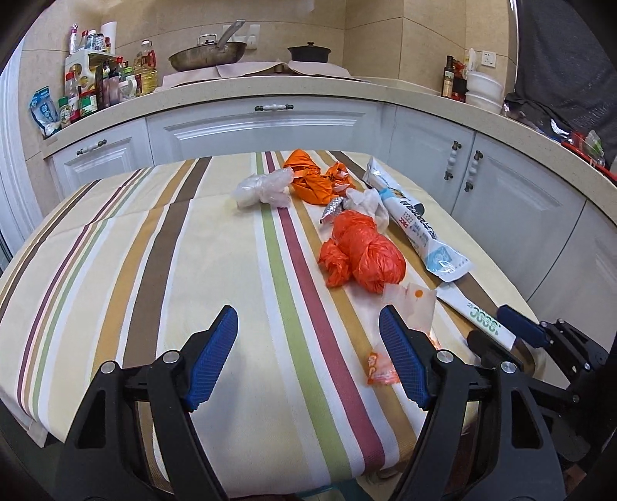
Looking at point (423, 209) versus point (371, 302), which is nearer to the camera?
point (371, 302)

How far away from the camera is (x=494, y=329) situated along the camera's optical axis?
0.450ft

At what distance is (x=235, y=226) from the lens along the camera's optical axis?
0.801 feet

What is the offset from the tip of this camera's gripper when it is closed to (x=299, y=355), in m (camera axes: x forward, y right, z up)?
(0.008, -0.006, -0.032)

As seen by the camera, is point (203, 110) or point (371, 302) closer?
point (371, 302)

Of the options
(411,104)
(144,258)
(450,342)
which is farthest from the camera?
(411,104)

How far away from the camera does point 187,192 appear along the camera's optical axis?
0.312 meters

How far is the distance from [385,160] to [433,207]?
58.8cm

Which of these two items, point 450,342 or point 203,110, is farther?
point 203,110

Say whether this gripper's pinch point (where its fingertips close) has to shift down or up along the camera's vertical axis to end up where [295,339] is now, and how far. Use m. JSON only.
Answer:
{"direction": "down", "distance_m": 0.024}

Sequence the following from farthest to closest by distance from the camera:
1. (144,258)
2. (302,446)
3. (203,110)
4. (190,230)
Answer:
(203,110) → (190,230) → (144,258) → (302,446)

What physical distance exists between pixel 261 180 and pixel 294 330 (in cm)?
16.1

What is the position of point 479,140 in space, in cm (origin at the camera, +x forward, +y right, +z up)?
(43.9, 42.7, 27.4)

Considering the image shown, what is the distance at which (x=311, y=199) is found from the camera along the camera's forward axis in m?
0.284

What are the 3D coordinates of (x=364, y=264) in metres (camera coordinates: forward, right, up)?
(0.158, 0.037, -0.010)

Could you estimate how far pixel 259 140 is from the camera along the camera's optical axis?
660 mm

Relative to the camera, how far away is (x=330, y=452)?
0.090 meters

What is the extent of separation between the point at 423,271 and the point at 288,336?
13.5 cm

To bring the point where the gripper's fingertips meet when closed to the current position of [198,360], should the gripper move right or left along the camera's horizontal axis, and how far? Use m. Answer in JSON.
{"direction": "left", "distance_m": 0.040}

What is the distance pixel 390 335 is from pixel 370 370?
0.127 feet

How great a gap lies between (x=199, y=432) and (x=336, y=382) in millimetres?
87

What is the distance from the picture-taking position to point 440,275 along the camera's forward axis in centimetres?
18.6

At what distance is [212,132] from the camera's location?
0.593m

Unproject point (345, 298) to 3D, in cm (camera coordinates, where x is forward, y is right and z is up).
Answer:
(17.7, 2.7, -3.7)

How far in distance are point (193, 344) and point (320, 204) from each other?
233 millimetres

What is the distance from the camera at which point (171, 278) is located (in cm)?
18.2

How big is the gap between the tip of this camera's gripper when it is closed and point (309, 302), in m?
0.043
